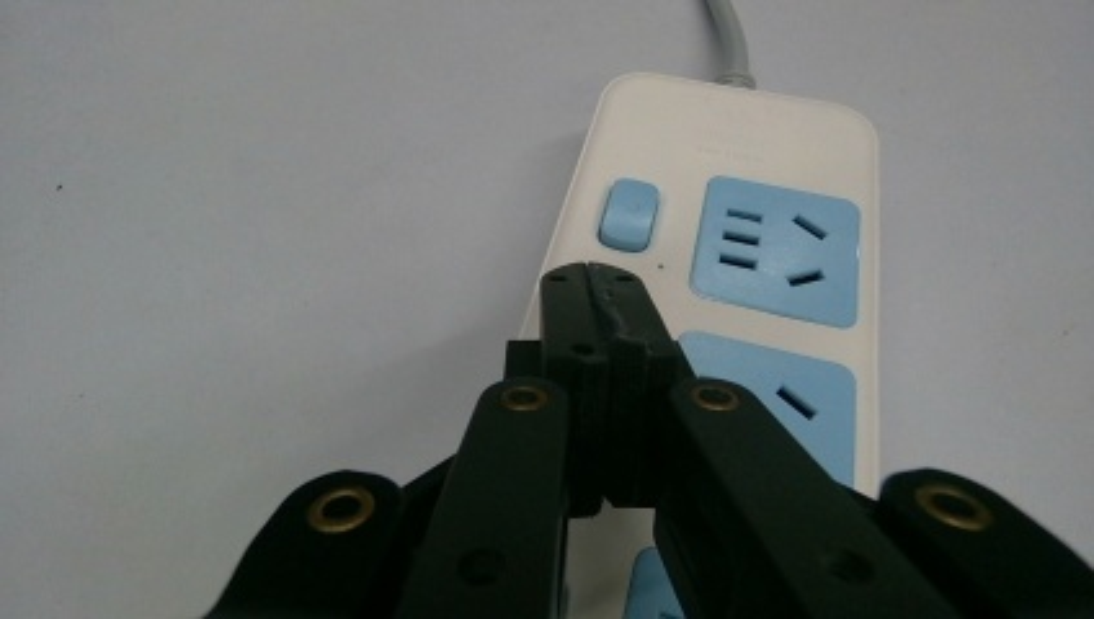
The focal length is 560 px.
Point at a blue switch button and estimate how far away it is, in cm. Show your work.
Position in the image: (633, 197)
Opposite edges: (604, 209), (652, 221)
Apparent size = √((652 - 604)² + (221 - 209)²) = 49 px
Physical size ≈ 1.1 cm
Depth = focal length · physical size / apparent size = 560 · 1.1 / 49 = 12.6 cm
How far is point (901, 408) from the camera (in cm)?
13.5
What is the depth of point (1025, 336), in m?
0.142
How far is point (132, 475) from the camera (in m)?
0.134
